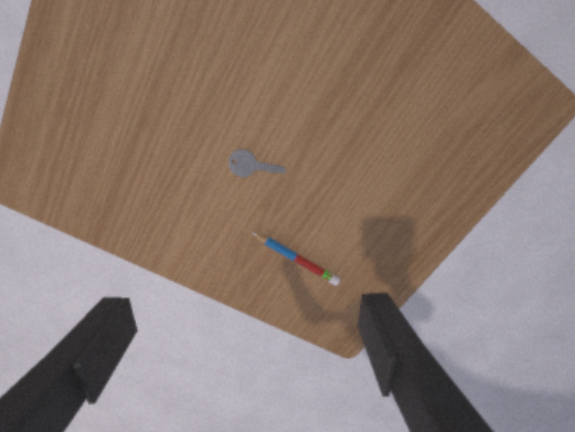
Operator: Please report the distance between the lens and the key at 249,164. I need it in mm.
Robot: 266 mm.
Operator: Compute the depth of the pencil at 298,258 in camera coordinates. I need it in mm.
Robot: 297 mm.
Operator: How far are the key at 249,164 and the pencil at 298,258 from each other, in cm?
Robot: 10.4 cm.
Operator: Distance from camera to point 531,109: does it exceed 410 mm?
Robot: No.
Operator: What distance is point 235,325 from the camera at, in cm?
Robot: 33.5 cm.
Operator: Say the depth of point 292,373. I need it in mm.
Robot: 366 mm.
